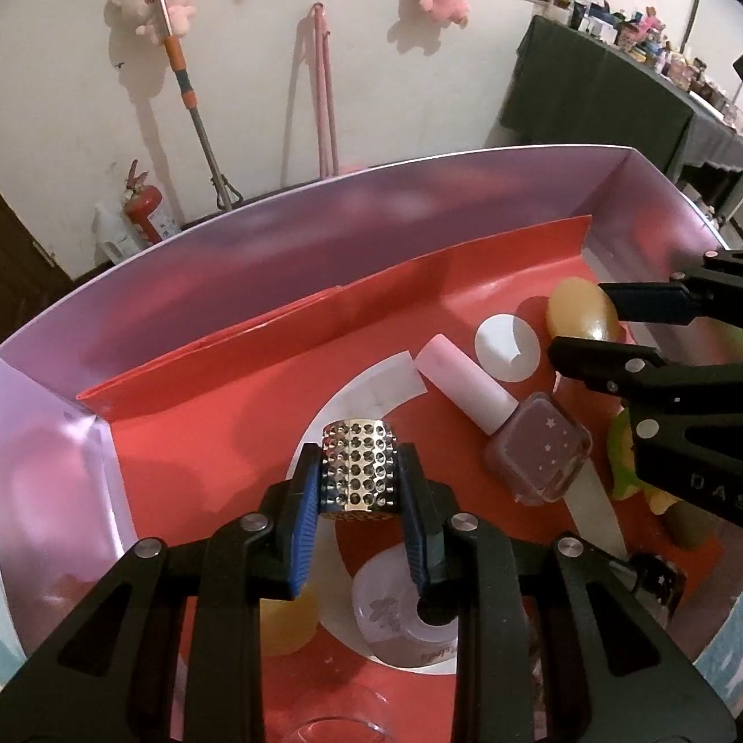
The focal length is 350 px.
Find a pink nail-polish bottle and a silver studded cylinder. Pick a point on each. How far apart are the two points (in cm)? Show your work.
Pink nail-polish bottle: pixel (538, 450), depth ≈ 11.1 cm
Silver studded cylinder: pixel (358, 447), depth ≈ 10.8 cm
Gap in the image plane ≈ 6.4 cm
Depth gap = 11.1 - 10.8 = 0.3 cm
Total distance = sqrt(gap in the image plane^2 + depth gap^2) = sqrt(6.4^2 + 0.3^2) = 6.4 cm
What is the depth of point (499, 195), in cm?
12.6
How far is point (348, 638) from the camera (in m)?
0.101
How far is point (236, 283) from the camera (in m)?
0.114
